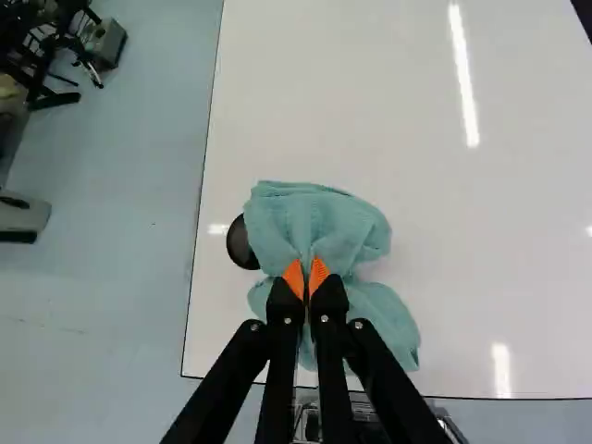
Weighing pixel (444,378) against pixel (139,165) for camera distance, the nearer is pixel (444,378).
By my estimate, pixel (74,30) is 166.1 cm from the camera.
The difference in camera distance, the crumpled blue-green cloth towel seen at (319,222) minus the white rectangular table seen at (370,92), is -13.5 cm.
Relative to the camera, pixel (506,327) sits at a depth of 22.6 cm.
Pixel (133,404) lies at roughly 108.1 cm from the camera.
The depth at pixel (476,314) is 23.4 cm.
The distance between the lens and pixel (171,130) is 141.2 cm.
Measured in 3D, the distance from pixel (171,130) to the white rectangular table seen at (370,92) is 151.1 cm.
